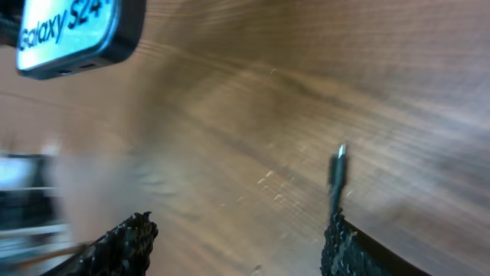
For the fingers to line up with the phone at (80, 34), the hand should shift 4 centimetres left.
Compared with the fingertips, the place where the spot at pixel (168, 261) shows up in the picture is lower.
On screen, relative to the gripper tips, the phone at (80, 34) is higher.
